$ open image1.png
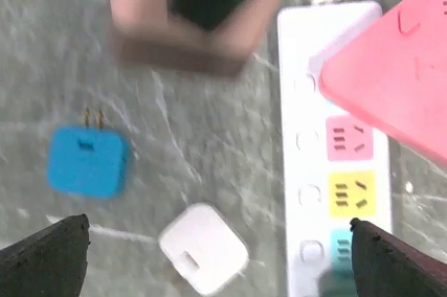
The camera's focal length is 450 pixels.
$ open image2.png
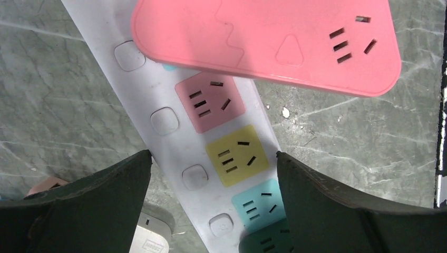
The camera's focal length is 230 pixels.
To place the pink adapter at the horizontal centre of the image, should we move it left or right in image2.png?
left

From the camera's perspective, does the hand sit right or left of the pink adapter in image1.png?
left

